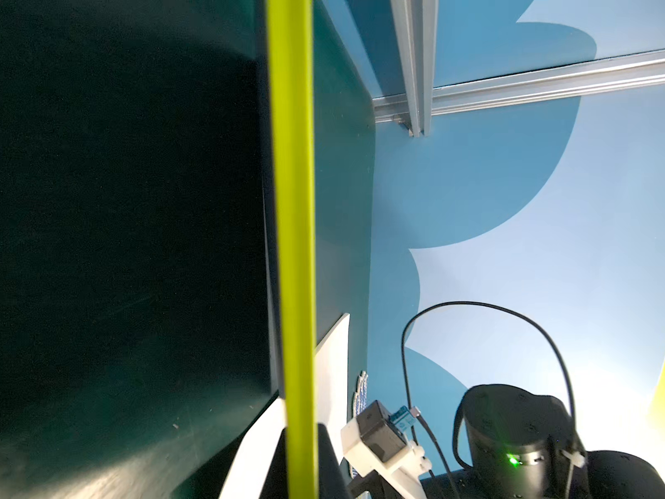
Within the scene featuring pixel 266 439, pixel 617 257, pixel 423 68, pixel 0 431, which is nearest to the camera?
pixel 0 431

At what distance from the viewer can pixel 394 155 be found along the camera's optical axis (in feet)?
1.952

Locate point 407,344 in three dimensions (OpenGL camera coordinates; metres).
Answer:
(0.168, -0.206, -0.652)

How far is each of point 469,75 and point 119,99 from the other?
22.31 inches

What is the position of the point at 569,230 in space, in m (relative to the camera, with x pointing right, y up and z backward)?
(0.421, 0.029, -0.550)

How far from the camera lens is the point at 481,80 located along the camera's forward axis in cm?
52.4

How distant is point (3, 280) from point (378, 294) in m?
0.622

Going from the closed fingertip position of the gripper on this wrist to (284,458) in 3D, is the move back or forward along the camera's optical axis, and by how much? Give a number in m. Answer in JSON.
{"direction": "back", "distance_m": 0.019}

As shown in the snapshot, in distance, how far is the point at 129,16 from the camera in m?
0.091

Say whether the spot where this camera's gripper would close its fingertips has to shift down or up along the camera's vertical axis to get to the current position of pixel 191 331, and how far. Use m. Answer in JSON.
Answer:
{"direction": "up", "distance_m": 0.021}

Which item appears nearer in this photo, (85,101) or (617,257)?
(85,101)

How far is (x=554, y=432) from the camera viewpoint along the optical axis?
207mm

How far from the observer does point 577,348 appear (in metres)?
0.574

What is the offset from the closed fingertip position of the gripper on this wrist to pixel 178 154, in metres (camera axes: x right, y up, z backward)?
(-0.054, 0.092, -0.019)

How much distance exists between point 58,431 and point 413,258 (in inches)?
23.72

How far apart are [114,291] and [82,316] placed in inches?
0.46

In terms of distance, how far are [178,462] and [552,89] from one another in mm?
664

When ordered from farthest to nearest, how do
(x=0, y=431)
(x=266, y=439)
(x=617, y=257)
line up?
(x=617, y=257)
(x=266, y=439)
(x=0, y=431)

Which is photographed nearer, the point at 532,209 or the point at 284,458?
the point at 284,458

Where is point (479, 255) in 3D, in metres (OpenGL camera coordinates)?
(0.288, -0.015, -0.590)

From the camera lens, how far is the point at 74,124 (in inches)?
2.96

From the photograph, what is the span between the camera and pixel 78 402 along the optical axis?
0.250ft

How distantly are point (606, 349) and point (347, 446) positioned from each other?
0.596 meters

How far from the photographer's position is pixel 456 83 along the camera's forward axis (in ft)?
1.757

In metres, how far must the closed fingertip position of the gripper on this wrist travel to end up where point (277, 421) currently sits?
0.132

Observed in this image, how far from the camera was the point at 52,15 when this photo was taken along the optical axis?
0.232ft

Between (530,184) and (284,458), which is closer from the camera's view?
(284,458)
